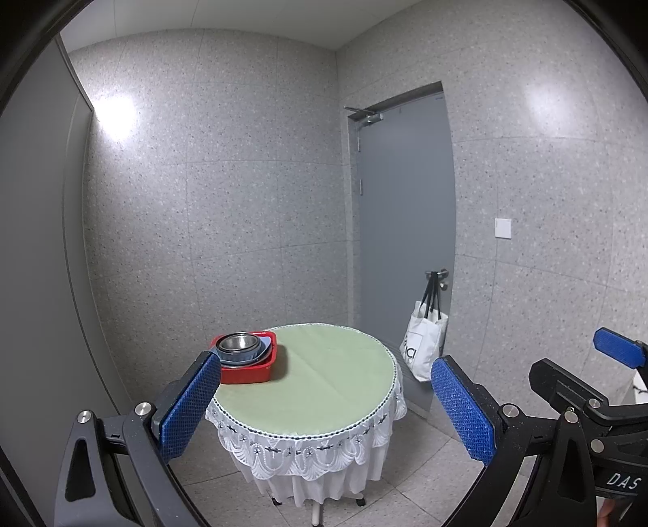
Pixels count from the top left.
### distance from camera to the surface at x=497, y=232, in metres? Reply in plain English.
It's about 1.13 m away.

### What's the distance from my viewpoint to the surface at x=245, y=101, in metres? Reply in plain English.
Roughly 1.37 m from the viewpoint.

### what is distance of the surface at x=107, y=326 to the camera
(in metres) Reply in plain English.
Maybe 1.15 m.

### How far into the scene is the surface at x=197, y=269, counting from the camera, in metres? Reply in plain English.
That's 1.51 m.

